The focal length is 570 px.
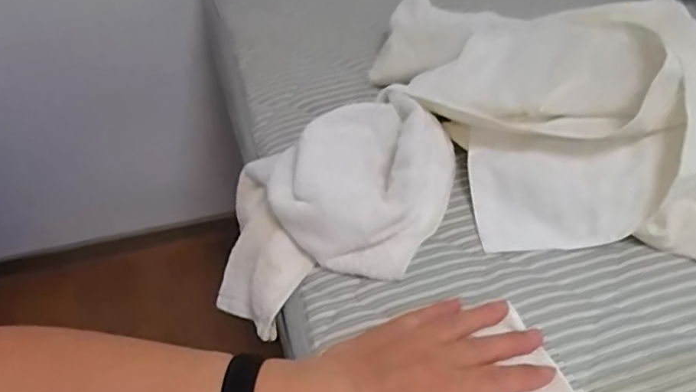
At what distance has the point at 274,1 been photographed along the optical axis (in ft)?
3.26

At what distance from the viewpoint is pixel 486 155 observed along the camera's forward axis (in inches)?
23.28

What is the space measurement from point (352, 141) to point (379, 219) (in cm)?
9.3

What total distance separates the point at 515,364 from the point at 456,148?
10.50 inches

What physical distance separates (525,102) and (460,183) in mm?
105

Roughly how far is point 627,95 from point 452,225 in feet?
0.66

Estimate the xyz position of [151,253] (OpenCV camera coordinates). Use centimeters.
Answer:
(-57.2, 16.6, 162.7)

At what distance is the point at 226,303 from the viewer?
0.56 metres

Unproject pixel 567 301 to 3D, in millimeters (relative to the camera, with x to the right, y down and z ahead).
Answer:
(193, 93, 505)

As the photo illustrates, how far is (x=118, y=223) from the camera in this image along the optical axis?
5.027ft

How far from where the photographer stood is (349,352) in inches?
16.74

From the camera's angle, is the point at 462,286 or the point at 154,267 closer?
the point at 462,286

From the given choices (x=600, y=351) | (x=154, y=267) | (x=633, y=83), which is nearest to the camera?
(x=600, y=351)

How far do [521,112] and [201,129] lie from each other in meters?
0.85

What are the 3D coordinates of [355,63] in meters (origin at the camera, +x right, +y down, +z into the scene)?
(0.009, -0.180, 0.781)

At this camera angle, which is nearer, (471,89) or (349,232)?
(349,232)

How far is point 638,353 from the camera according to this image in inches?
18.47

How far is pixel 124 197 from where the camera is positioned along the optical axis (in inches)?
56.22

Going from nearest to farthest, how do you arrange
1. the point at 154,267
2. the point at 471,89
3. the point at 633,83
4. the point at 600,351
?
the point at 600,351 < the point at 633,83 < the point at 471,89 < the point at 154,267

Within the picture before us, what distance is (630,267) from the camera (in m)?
0.53

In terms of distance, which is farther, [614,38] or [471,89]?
[471,89]

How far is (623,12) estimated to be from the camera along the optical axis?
57.2 cm

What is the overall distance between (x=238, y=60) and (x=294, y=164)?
1.165 feet
